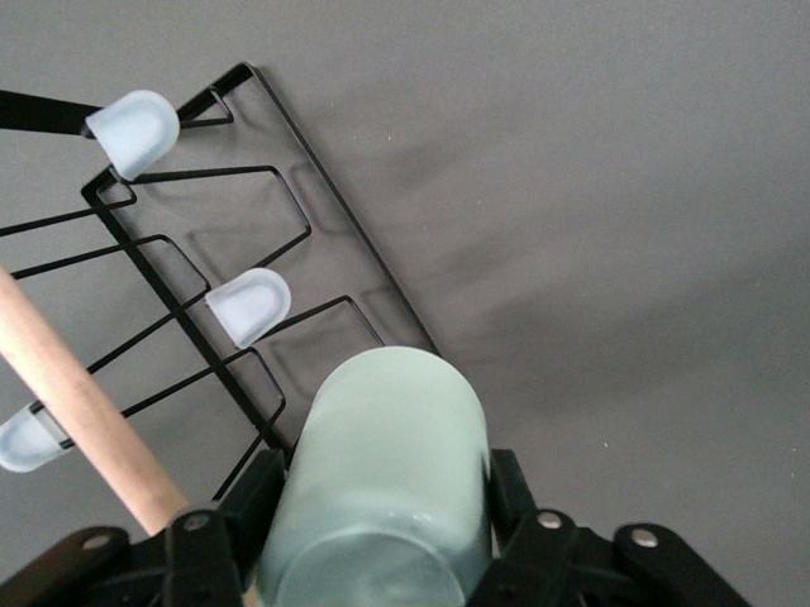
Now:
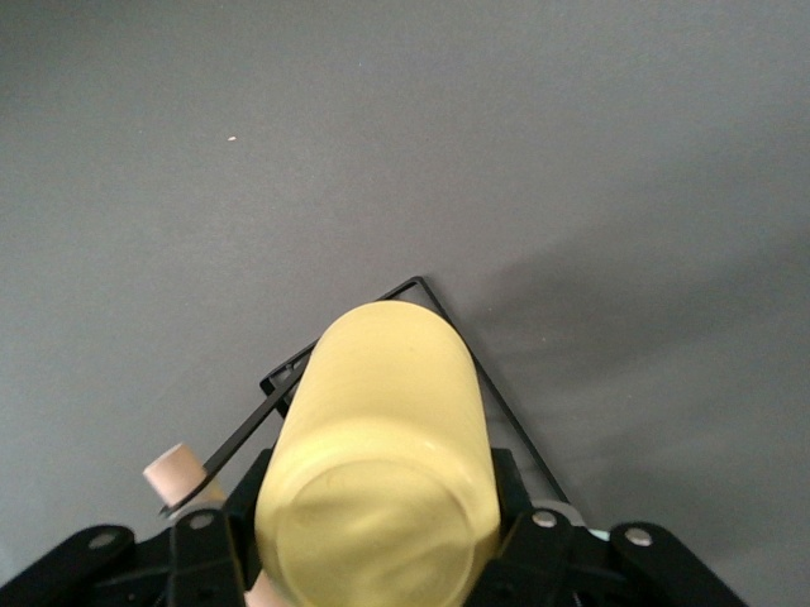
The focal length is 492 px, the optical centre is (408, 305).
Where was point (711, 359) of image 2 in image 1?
[557, 159]
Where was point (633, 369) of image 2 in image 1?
[480, 172]
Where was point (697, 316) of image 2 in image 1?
[541, 110]
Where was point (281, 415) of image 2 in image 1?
[110, 232]
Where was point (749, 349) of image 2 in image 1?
[594, 147]
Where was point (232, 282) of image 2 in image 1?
[46, 75]
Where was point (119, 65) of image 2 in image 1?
out of view
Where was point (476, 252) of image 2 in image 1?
[312, 37]
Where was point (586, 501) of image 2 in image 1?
[439, 324]
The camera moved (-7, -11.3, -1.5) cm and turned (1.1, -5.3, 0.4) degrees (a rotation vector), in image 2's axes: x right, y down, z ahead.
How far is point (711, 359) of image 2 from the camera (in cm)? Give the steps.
In image 1: (557, 159)
Lens distortion: small
With the camera's turn undone = (557, 159) rotated by (-1.1, 5.3, -0.4) degrees = (606, 163)
Disparity in y = 163 - 359 = -196 px
Pixels from centre = 163 - 305 = -142 px
Depth = (focal length · move down - pixels from centre · move ahead) / disparity = (492 · (-11.3) - (-142) · (-1.5)) / (-196) = (-5559.6 - 213) / (-196) = -5772.6 / (-196) = 29.5 cm
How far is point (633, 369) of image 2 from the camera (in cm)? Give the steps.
In image 1: (480, 172)
Lens distortion: small
With the camera's turn undone = (480, 172) rotated by (-1.1, 5.3, -0.4) degrees = (526, 179)
Disparity in y = 179 - 369 = -190 px
Pixels from centre = 179 - 305 = -126 px
Depth = (focal length · move down - pixels from centre · move ahead) / disparity = (492 · (-11.3) - (-126) · (-1.5)) / (-190) = (-5559.6 - 189) / (-190) = -5748.6 / (-190) = 30.3 cm
